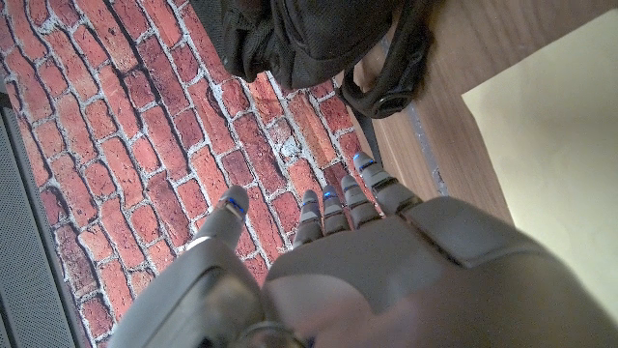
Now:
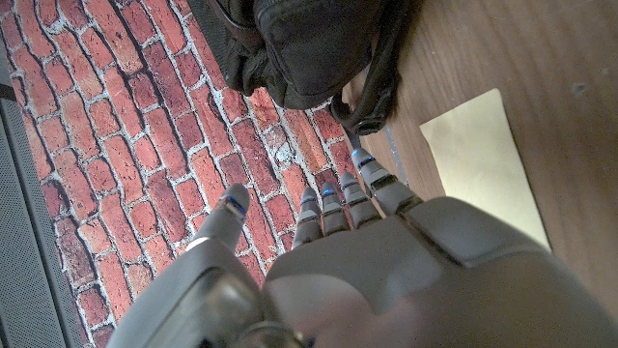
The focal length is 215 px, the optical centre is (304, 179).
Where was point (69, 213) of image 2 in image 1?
[68, 220]
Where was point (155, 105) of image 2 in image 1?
[153, 103]
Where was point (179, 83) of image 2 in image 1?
[176, 79]
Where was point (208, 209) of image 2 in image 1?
[211, 210]
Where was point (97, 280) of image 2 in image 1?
[99, 289]
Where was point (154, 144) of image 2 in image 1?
[152, 144]
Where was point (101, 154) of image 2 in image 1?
[99, 157]
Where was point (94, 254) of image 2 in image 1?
[95, 262]
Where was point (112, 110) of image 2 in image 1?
[108, 111]
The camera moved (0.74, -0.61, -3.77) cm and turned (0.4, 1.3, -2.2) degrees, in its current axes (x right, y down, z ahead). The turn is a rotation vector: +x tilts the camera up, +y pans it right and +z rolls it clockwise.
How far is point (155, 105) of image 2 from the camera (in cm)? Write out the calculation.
Match in image 1: (153, 103)
Lens distortion: small, but non-square pixels can throw off triangulation
Estimated depth ≈ 58.5 cm
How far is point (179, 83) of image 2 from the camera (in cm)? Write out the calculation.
Match in image 1: (176, 79)
Lens distortion: small, but non-square pixels can throw off triangulation
Estimated depth ≈ 58.2 cm
